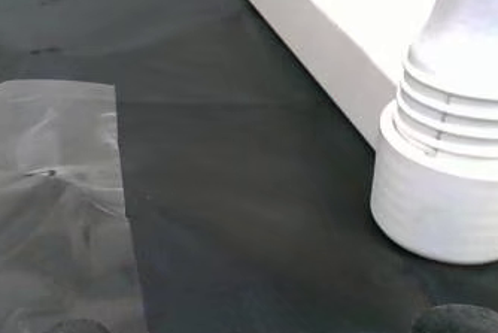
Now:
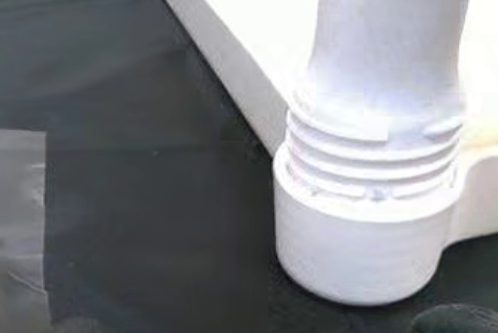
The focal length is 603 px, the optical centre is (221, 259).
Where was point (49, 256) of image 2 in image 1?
[128, 191]
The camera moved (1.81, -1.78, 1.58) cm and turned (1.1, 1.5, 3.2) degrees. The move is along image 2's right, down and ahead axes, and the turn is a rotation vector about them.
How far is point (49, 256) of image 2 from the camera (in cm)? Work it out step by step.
In image 1: (128, 191)
Lens distortion: small
Corrected for the turn = (128, 191) rotated by (-1.1, -1.5, -3.2) degrees = (109, 208)
Disparity in x = 109 - 49 = 60 px
Pixels from centre = 109 - 221 = -112 px
Depth = (focal length * move right - pixels from centre * move ahead) / disparity = (603 * 1.81 - (-112) * 1.58) / 60 = (1091.43 - (-176.96)) / 60 = 1268.39 / 60 = 21.1 cm
